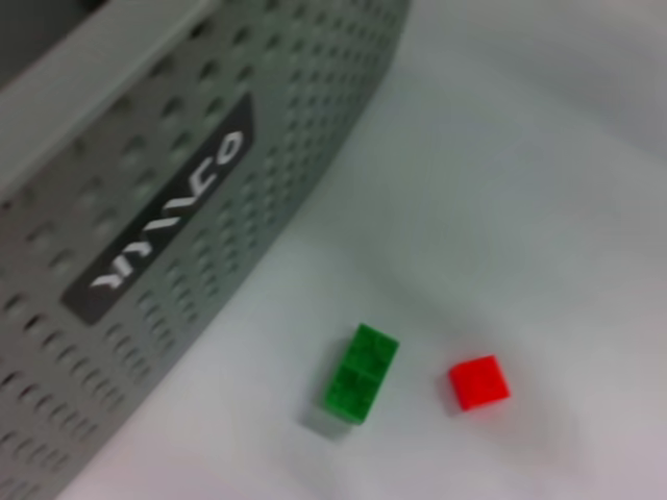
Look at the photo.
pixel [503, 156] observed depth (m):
0.267
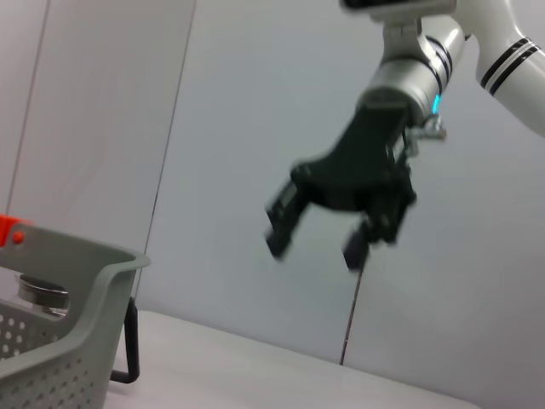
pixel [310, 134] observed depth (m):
0.867
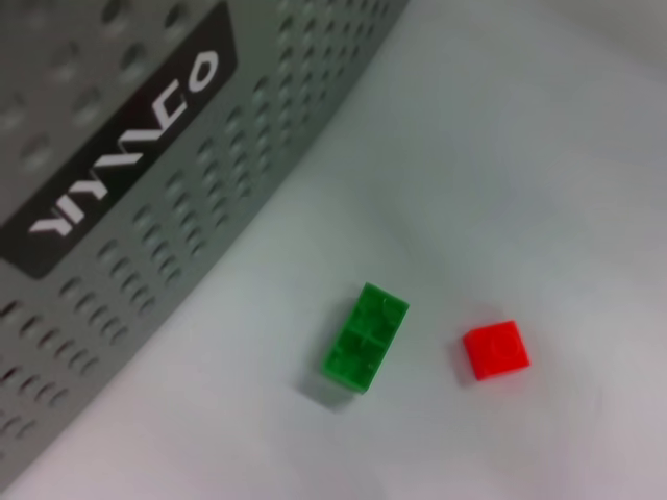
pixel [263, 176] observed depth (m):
0.186
